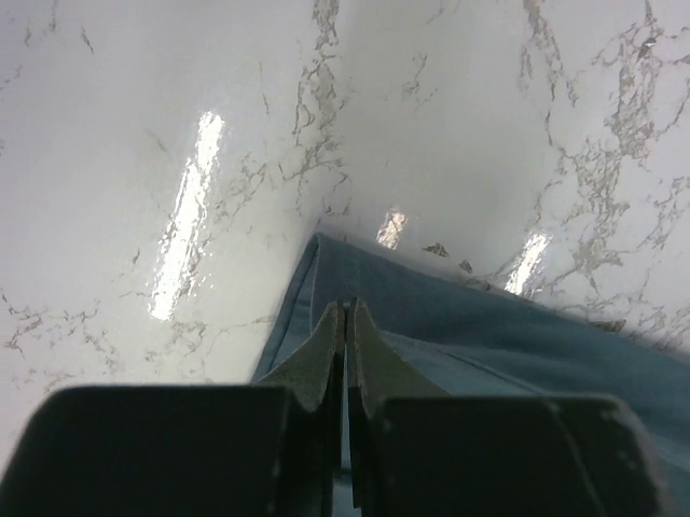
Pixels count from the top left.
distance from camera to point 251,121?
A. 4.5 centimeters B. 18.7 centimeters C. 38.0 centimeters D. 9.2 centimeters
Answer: B. 18.7 centimeters
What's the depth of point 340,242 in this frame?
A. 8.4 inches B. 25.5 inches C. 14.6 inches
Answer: A. 8.4 inches
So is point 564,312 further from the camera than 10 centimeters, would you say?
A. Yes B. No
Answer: A. Yes
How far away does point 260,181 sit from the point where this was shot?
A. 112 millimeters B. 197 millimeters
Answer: B. 197 millimeters
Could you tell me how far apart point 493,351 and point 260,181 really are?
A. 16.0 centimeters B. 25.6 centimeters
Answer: A. 16.0 centimeters
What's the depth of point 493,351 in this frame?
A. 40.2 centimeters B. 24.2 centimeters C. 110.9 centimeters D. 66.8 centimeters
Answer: B. 24.2 centimeters
